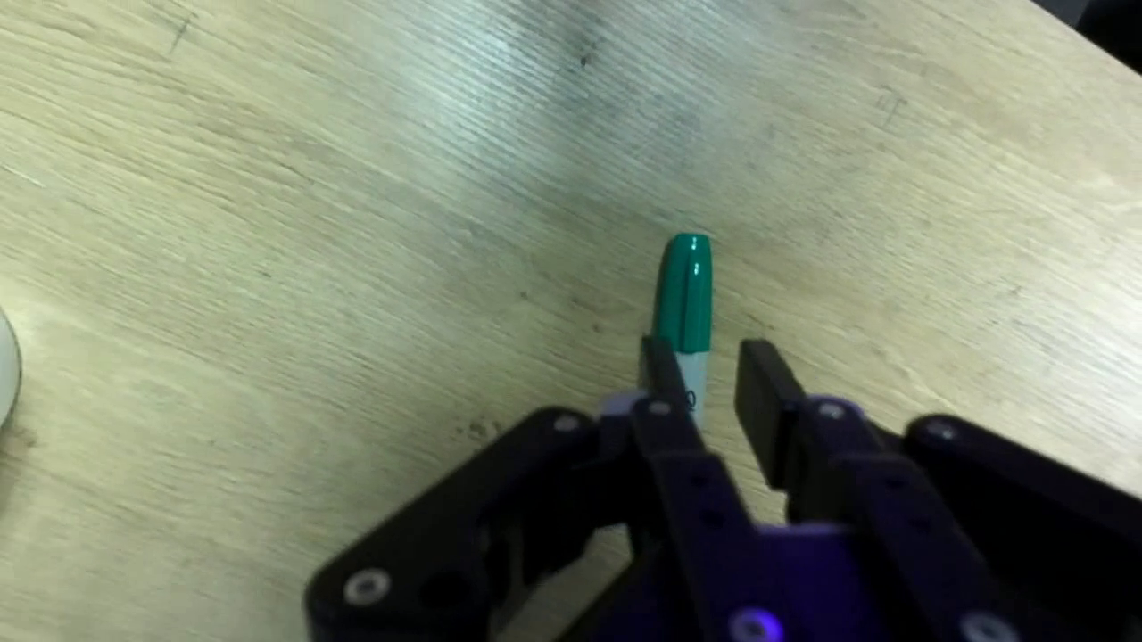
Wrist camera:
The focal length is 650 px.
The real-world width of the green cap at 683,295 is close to 2cm.
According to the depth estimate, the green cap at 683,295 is 27cm from the camera.
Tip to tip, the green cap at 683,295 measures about 5cm.
